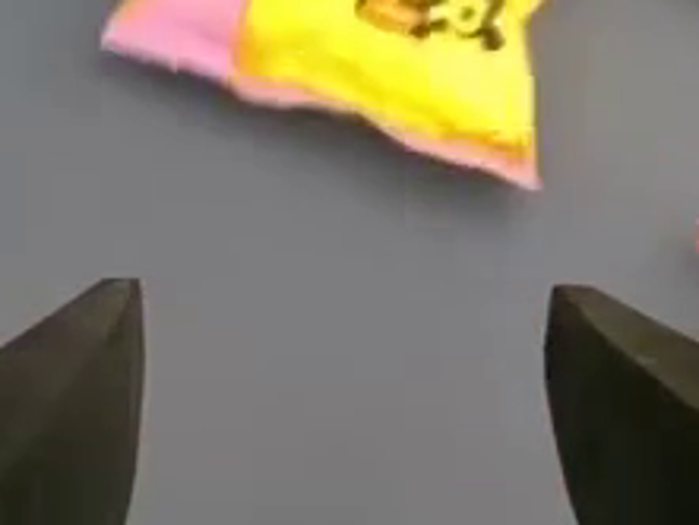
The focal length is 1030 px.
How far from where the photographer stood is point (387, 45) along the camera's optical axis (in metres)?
0.168

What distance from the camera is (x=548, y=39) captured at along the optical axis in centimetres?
19.7

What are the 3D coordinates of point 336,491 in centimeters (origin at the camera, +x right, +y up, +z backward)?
(-0.2, -3.3, -15.6)

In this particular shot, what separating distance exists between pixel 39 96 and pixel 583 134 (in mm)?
98

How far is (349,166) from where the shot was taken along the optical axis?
17.6 centimetres

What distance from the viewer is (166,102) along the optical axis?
0.565 ft

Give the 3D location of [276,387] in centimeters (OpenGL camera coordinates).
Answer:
(-1.2, -1.9, -15.9)

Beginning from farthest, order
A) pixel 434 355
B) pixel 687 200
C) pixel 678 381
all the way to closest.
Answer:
1. pixel 687 200
2. pixel 434 355
3. pixel 678 381

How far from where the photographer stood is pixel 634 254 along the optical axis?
0.603 ft

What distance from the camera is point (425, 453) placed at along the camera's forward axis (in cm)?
16.2

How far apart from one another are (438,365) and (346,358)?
1.5 cm

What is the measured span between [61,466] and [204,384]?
83 mm

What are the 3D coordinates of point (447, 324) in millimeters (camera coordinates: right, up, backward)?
(15, -9, -170)

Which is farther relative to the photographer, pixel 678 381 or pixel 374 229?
pixel 374 229

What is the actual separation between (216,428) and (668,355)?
8.1cm

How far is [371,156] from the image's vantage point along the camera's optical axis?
7.02 inches

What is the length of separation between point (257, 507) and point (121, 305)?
0.209 ft

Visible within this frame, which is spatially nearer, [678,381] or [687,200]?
[678,381]

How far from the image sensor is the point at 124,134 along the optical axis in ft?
0.552

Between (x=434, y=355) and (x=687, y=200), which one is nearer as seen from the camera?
(x=434, y=355)

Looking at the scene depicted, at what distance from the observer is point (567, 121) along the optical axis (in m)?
0.191

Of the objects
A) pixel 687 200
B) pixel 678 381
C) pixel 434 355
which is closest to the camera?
pixel 678 381

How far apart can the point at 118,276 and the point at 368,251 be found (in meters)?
0.041
